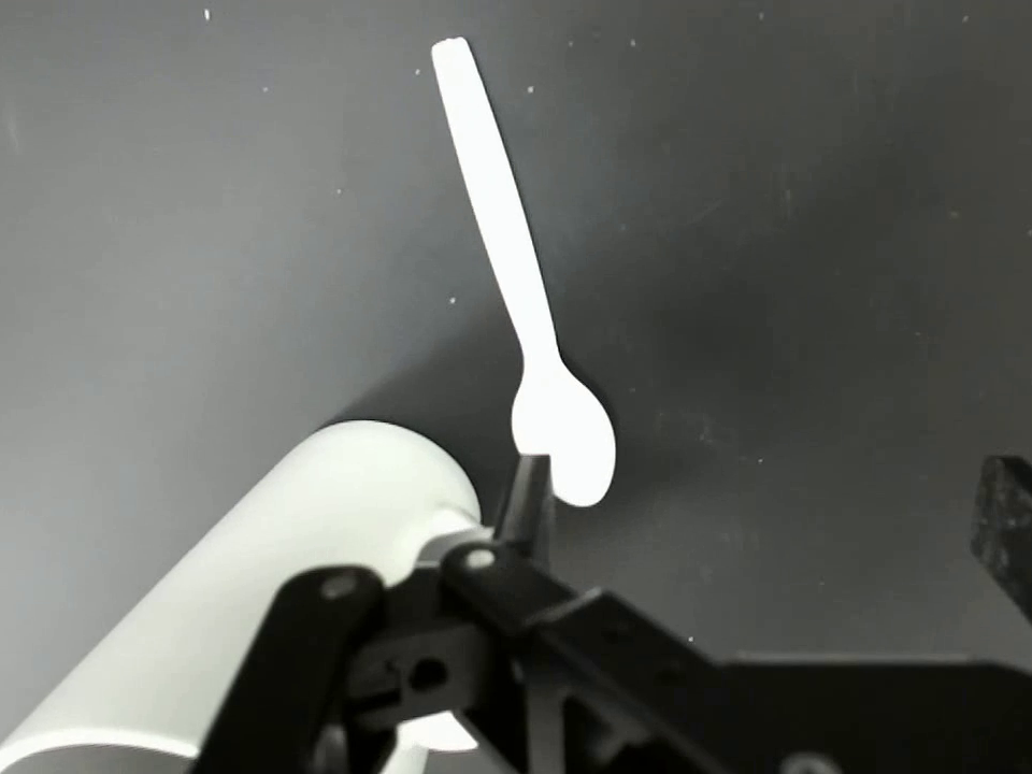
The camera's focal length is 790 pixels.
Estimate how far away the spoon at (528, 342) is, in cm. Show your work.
Real span ≈ 12.6 cm
Edge pixels: (448, 125), (589, 505)
Apparent span = √((589 − 448)² + (505 − 125)²) = 405 px
Depth = focal length × real span ÷ apparent span = 790 × 12.6 ÷ 405 = 24.6 cm
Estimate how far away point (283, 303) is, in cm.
24.2
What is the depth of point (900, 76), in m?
0.20
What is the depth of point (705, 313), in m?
0.23
